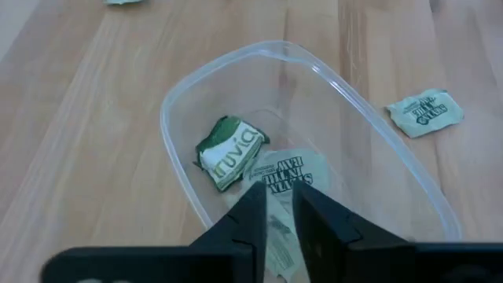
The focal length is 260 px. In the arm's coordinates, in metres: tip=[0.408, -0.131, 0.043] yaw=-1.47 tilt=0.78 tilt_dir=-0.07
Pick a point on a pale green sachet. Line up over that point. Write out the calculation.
Pale green sachet: at (428, 111)
Going straight down, the gripper lands at: (257, 207)
Error right in the image ~ 0.128 m
Error up in the image ~ 0.072 m
Image right, in the arm's axes = (cos(yaw), sin(yaw)) = (cos(-1.47), sin(-1.47)) = (0.101, -0.995)
Image up, in the arm's axes = (-sin(yaw), cos(yaw)) = (0.995, 0.101)
Move = error right * image right + error up * image up = 0.128 * (0.101, -0.995) + 0.072 * (0.995, 0.101) = (0.085, -0.120) m
New position = tip + move = (0.408, -0.131) + (0.085, -0.120) = (0.493, -0.251) m
Length of the move = sqrt(0.085**2 + (-0.120)**2) = 0.147 m
Lined up before the move (within 0.02 m)? 0.147 >= 0.02, so no
